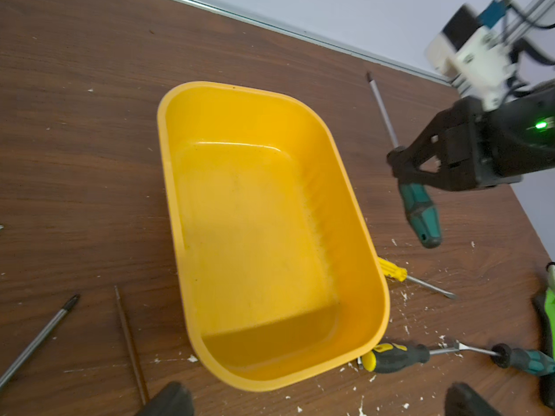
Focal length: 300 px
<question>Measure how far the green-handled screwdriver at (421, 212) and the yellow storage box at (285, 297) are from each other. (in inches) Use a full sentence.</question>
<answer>In the real scene, the green-handled screwdriver at (421, 212) and the yellow storage box at (285, 297) are separated by 6.3 inches, point to point.</answer>
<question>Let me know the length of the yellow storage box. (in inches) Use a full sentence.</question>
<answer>Physically, the yellow storage box is about 9.8 inches in length.</answer>
